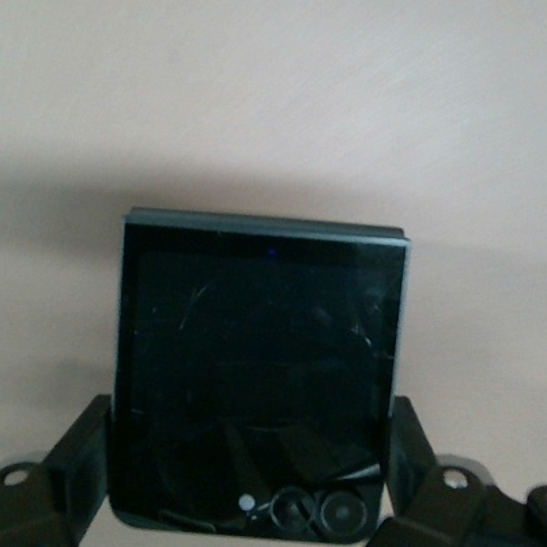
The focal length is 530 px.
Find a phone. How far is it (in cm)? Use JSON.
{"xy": [257, 323], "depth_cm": 13.3}
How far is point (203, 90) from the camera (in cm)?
19.0
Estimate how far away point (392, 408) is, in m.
0.139
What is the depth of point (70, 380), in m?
0.202
